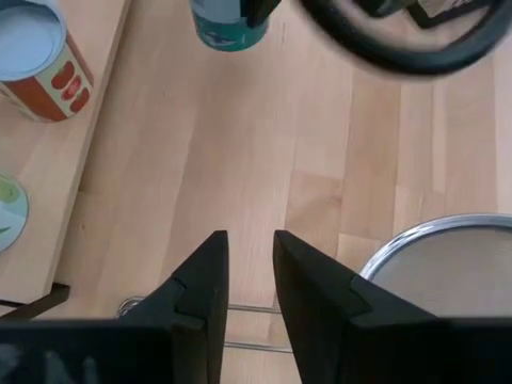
Q1. To center the small teal can near x=225, y=32 on the gripper's axis, what sideways and vertical motion is required in m? Reply in plain English.
A1. The sideways and vertical offset from the gripper's axis to the small teal can near x=225, y=32 is 0.01 m left and 0.08 m up.

Q2. The small teal can near x=225, y=32: how far in front of the fingers, along the direction the hand points in m? Reply in plain English.
A2. The forward offset of the small teal can near x=225, y=32 from the gripper's fingertips along the gripper's pointing direction is 0.19 m.

